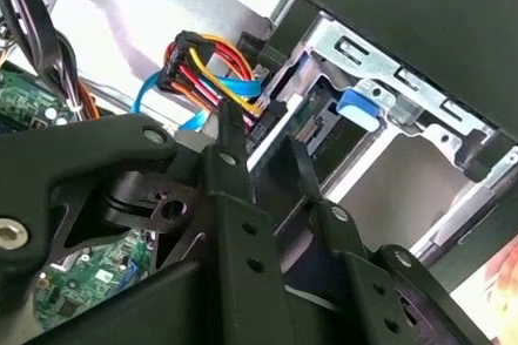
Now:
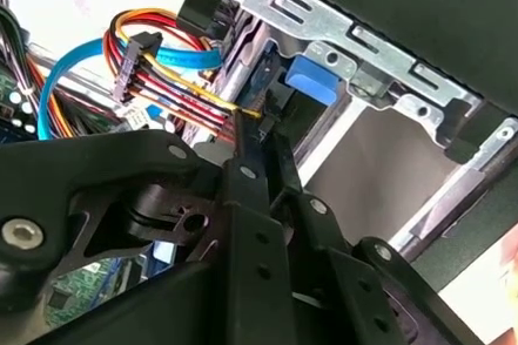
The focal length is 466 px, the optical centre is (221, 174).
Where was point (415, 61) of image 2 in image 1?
[445, 98]
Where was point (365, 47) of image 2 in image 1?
[408, 86]
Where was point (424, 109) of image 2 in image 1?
[446, 137]
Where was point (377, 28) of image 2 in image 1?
[419, 70]
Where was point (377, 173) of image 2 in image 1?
[388, 191]
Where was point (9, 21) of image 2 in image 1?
[66, 46]
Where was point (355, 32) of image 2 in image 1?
[401, 73]
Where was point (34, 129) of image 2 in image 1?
hidden
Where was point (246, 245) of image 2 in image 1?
moved
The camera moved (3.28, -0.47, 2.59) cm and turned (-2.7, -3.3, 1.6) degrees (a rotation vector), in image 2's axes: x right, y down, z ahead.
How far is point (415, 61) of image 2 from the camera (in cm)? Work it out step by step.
Match in image 1: (445, 98)
Lens distortion: small
With the camera's turn undone = (445, 98) rotated by (2.7, 3.3, -1.6) degrees = (479, 66)
Shift in x = 479 - 415 = 64 px
Pixels from centre = 479 - 221 = 258 px
Depth = (focal length · move right - pixels from centre · move ahead) / shift = (466 · 3.28 - 258 · 2.59) / 64 = (1528.48 - 668.22) / 64 = 860.26 / 64 = 13.4 cm
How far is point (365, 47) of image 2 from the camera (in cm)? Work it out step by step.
Match in image 1: (408, 86)
Lens distortion: small
With the camera's turn undone = (408, 86) rotated by (2.7, 3.3, -1.6) degrees = (439, 55)
Shift in x = 439 - 365 = 74 px
Pixels from centre = 439 - 221 = 218 px
Depth = (focal length · move right - pixels from centre · move ahead) / shift = (466 · 3.28 - 218 · 2.59) / 74 = (1528.48 - 564.62) / 74 = 963.86 / 74 = 13.0 cm
